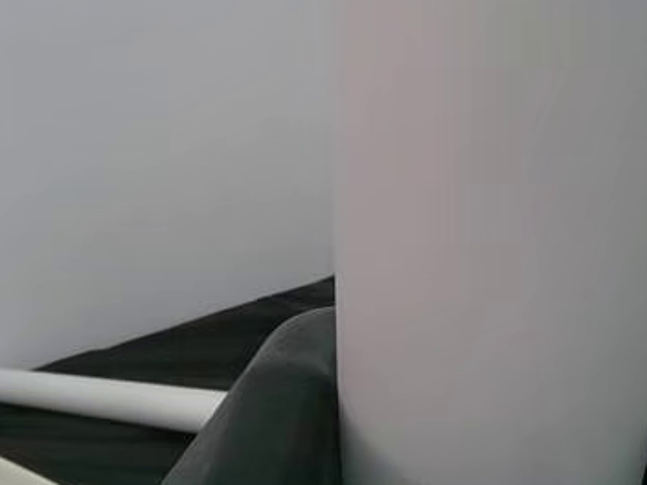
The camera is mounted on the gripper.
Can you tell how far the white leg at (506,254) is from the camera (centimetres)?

5.6cm

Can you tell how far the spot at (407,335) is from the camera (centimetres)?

6.1cm

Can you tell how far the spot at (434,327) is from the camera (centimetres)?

5.9cm

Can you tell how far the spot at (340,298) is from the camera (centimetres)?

6.7cm

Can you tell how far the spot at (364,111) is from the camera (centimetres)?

6.0cm

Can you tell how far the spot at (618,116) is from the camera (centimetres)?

5.4cm

